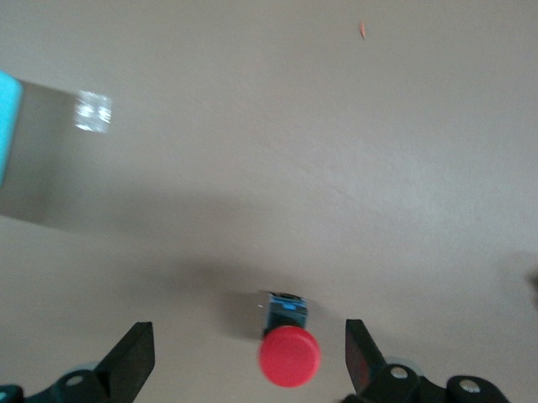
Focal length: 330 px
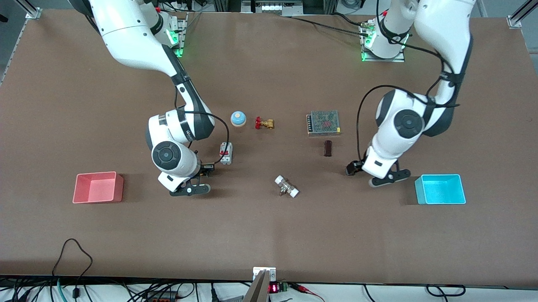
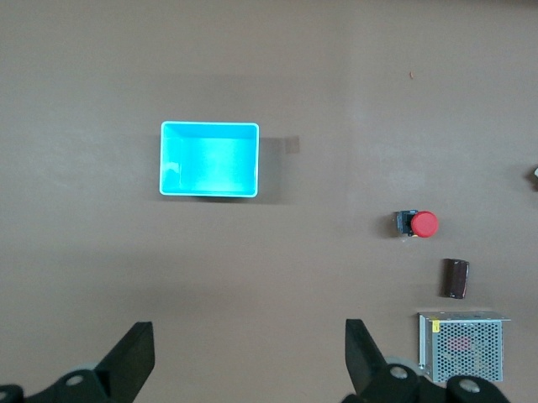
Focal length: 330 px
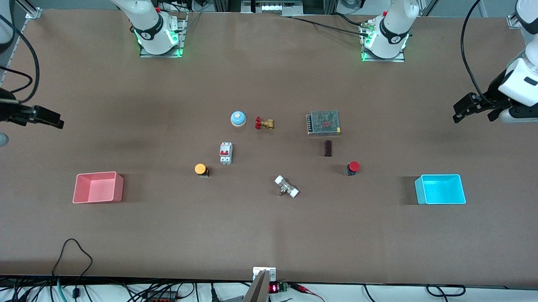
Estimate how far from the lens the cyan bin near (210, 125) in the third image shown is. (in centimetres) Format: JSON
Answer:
{"result_cm": 49.8}
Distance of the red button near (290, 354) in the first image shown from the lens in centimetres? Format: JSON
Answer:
{"result_cm": 20.6}
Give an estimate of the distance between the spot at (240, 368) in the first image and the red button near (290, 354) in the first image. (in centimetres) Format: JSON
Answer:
{"result_cm": 9.8}
